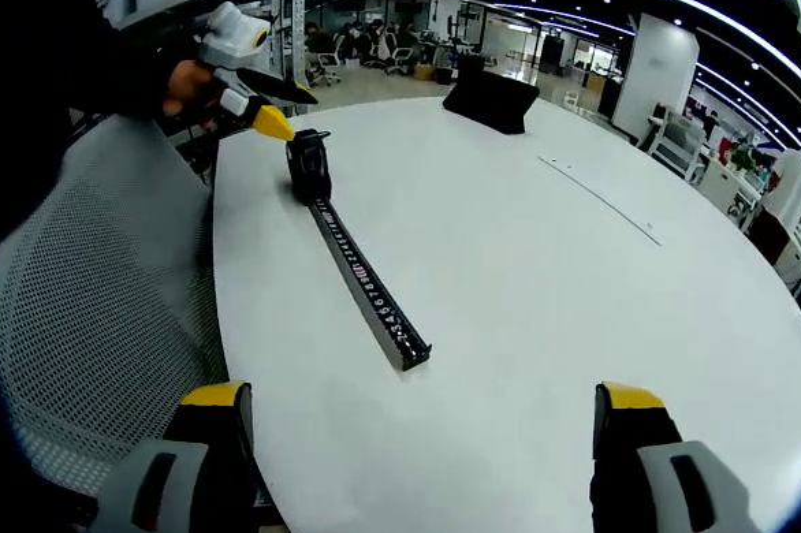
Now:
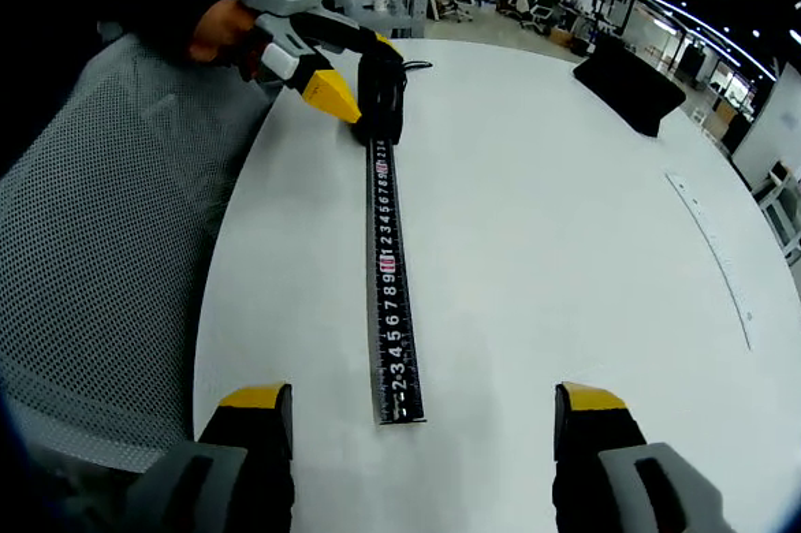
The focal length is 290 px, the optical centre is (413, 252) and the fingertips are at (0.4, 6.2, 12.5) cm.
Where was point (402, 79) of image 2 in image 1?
[322, 147]
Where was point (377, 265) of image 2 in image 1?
[355, 277]
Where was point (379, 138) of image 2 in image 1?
[316, 198]
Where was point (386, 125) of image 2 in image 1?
[319, 187]
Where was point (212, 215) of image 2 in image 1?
[198, 294]
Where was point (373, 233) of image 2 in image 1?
[342, 256]
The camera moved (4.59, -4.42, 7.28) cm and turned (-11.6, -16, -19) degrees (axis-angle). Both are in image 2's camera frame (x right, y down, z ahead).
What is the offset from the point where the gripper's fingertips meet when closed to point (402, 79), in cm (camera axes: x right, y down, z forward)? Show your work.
Match in image 1: (322, 147)
Lens distortion: too large to triangulate
Depth by eye ≈ 24.0 cm
Right of the camera ≈ -1.0 cm
Down from the camera ≈ -16.3 cm
Offset = (right, down, depth) - fingertips = (-1.0, -16.3, 24.0) - (0.4, 6.2, 12.5) = (-1.4, -22.5, 11.5) cm
Is that point where the fingertips would close? no
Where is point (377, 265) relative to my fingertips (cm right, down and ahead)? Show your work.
Match in image 1: (355, 277)
Lens distortion: small
With the camera's turn undone = (355, 277) rotated by (11.6, 16, 19) degrees = (440, 212)
Disparity in x = 440 - 377 = 63 px
Pixels from centre = 440 - 413 = 27 px
Depth = (focal length * move right - pixels from centre * move ahead) / disparity = (290 * 4.59 - 27 * 7.28) / 63 = (1331.1 - 196.56) / 63 = 1134.54 / 63 = 18.0 cm
Right of the camera = (x - centre x) * depth / focal length = (377 - 413) * 18.0 / 290 = -2.2 cm
Down from the camera = (y - centre y) * depth / focal length = (265 - 252) * 18.0 / 290 = 0.8 cm
Offset = (right, down, depth) - fingertips = (-2.2, 0.8, 18.0) - (0.4, 6.2, 12.5) = (-2.6, -5.4, 5.5) cm
Is that point where the fingertips would close? no
